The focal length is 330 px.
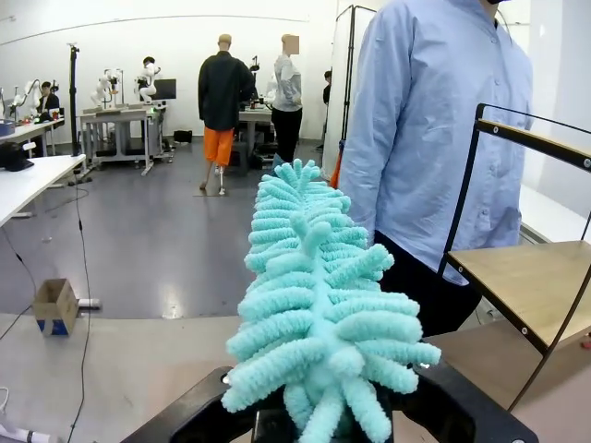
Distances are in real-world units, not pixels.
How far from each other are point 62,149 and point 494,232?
6.627 meters

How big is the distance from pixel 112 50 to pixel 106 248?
459.9 centimetres

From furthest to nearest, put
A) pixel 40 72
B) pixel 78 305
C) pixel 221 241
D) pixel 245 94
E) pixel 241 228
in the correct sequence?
pixel 40 72 > pixel 245 94 > pixel 241 228 > pixel 221 241 > pixel 78 305

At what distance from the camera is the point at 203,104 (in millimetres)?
3115

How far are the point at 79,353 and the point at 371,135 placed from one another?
5.551ft

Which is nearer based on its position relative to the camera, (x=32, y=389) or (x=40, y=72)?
(x=32, y=389)

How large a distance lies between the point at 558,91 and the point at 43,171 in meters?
2.744

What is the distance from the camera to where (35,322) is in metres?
1.487

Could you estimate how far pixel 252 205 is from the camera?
133.31 inches

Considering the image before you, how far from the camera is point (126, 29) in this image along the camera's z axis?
4.767m

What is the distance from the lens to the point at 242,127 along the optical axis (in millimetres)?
4621

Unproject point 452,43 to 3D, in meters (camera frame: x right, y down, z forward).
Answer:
(0.289, -0.335, 0.502)

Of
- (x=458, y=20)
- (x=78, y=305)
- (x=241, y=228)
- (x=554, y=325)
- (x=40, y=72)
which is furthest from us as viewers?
(x=40, y=72)

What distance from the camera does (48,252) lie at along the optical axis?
220.1 centimetres

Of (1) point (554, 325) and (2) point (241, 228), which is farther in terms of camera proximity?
(2) point (241, 228)

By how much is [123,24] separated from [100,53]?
2.220ft

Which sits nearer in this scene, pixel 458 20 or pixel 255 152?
pixel 458 20

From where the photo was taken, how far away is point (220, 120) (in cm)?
316.0

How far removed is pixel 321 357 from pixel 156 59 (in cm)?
641.5

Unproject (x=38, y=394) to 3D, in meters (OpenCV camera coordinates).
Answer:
(-1.198, 0.782, 1.076)

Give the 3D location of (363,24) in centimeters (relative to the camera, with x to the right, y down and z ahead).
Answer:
(77.6, -231.5, 329.3)

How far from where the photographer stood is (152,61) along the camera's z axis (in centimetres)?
452.8

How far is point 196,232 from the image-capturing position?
2771 millimetres
